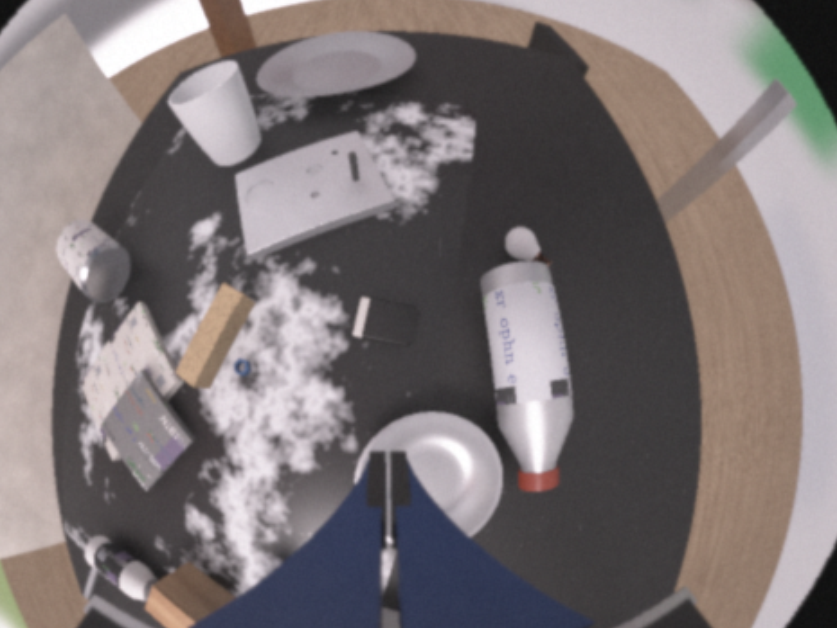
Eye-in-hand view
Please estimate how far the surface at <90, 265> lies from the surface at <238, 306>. about 18.2 centimetres
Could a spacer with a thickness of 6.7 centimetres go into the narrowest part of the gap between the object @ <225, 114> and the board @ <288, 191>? no
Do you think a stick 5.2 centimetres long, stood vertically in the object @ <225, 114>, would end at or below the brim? yes
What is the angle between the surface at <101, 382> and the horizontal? about 0 deg
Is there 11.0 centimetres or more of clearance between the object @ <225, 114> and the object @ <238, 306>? yes
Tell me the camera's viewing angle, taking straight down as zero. about 17 deg
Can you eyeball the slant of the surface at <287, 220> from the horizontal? about 0 deg
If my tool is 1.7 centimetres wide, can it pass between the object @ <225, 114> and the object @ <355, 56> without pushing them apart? yes
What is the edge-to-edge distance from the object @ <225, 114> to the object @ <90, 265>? about 13.7 centimetres
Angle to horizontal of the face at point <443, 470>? about 0 deg
